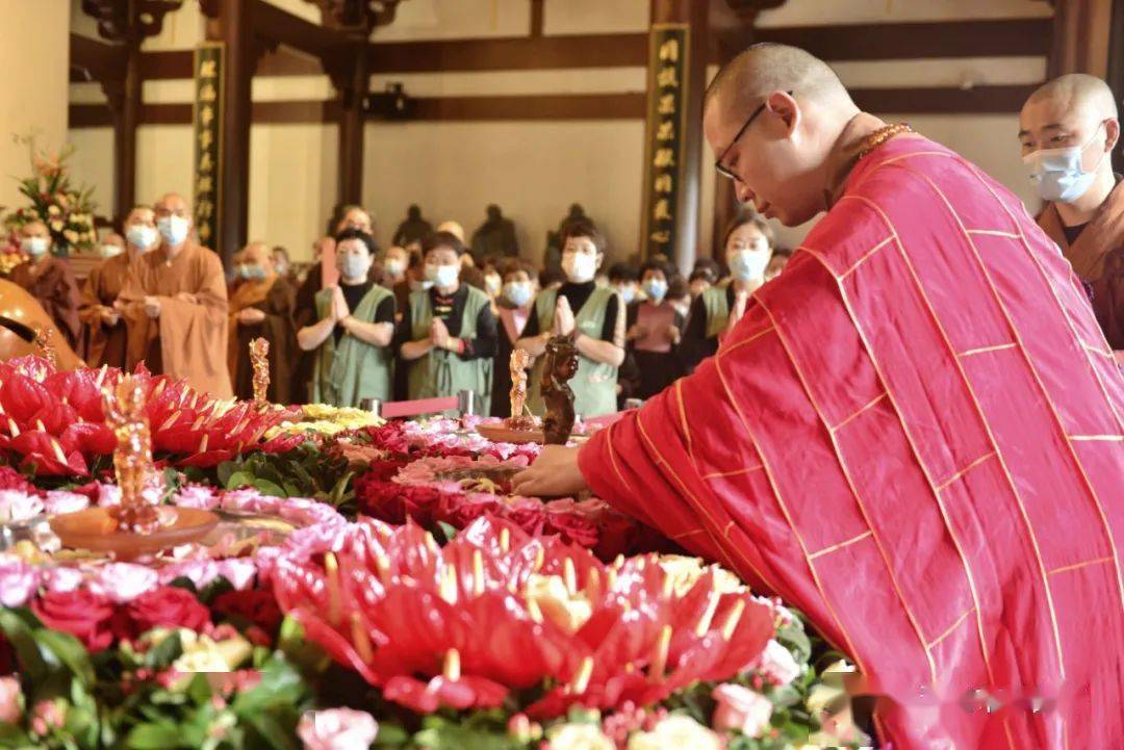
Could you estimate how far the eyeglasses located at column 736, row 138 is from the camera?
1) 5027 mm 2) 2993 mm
2
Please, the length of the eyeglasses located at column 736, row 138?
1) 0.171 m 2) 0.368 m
1
